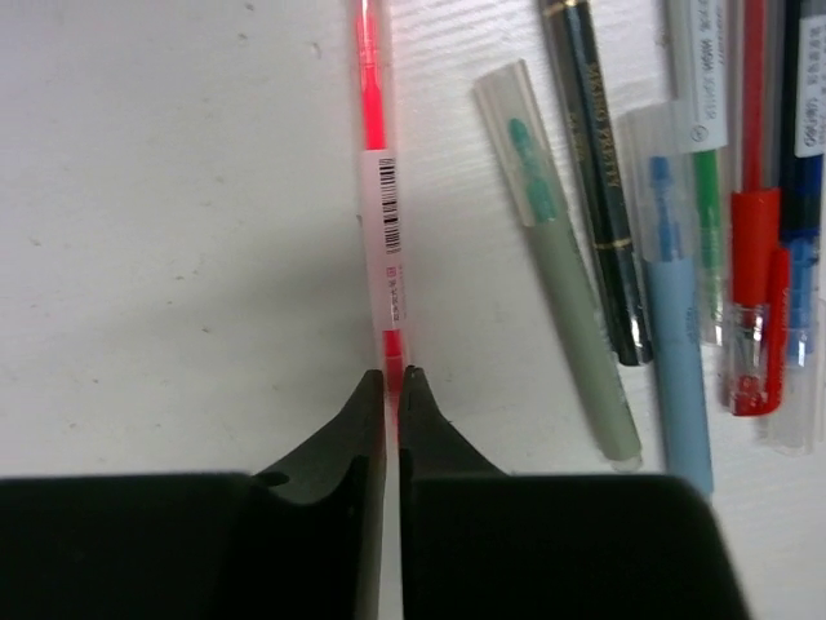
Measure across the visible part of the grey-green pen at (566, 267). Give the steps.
Actual size ≈ 1.1 cm
Edge pixels: (540, 276), (582, 263)
Size in the image = √((582 − 540)² + (276 − 263)²) = 44 px
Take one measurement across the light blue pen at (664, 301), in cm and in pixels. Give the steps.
Actual size ≈ 1.2 cm
Edge pixels: (648, 303), (695, 298)
Size in the image = √((695 − 648)² + (303 − 298)²) = 47 px
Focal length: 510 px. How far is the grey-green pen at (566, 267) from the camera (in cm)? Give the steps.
Depth = focal length × actual size / size in the image = 510 × 1.1 / 44 = 12.8 cm
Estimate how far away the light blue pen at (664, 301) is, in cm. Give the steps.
Depth = focal length × actual size / size in the image = 510 × 1.2 / 47 = 13.0 cm
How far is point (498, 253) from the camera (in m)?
0.142
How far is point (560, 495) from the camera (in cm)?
3.3
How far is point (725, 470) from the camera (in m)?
0.159
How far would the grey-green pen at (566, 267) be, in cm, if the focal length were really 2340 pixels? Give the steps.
Depth = focal length × actual size / size in the image = 2340 × 1.1 / 44 = 58.5 cm
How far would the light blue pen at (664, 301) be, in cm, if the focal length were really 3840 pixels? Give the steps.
Depth = focal length × actual size / size in the image = 3840 × 1.2 / 47 = 98.0 cm
